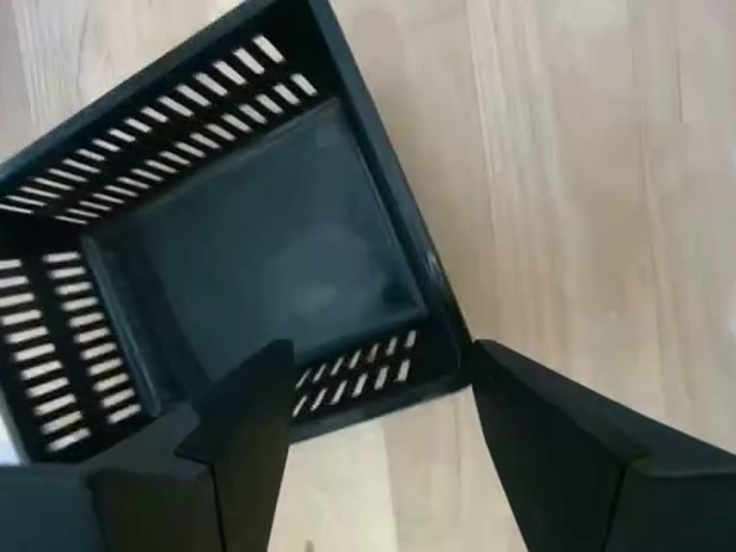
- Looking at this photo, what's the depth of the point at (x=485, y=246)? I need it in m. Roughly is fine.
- 0.17 meters
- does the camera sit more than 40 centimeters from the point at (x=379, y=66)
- No
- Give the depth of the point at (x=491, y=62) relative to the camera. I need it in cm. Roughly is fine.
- 16 centimeters
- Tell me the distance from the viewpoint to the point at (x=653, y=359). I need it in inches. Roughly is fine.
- 6 inches
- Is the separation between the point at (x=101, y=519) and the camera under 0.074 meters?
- Yes
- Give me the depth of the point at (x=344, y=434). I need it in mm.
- 186 millimeters
